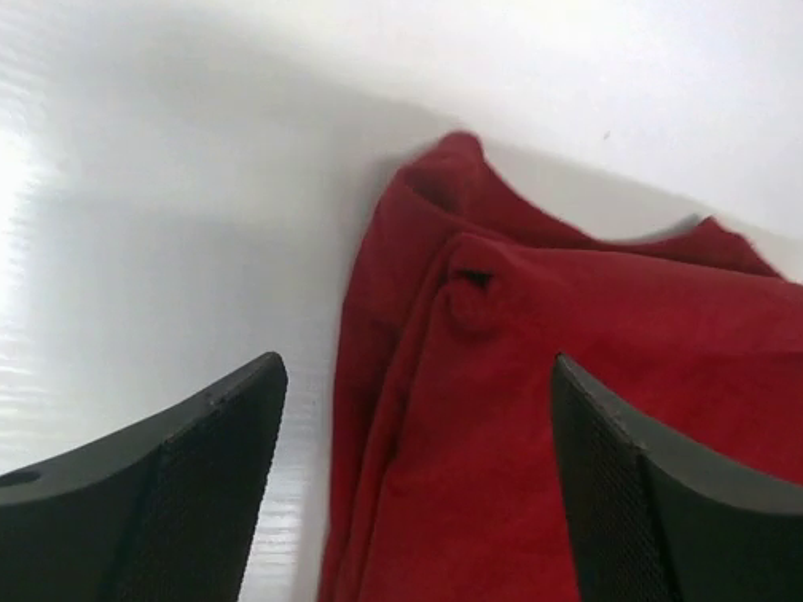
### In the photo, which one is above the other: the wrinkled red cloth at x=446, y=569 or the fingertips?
the fingertips

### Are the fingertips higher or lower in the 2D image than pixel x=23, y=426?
higher

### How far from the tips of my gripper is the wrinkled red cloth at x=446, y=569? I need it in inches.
5.0 inches

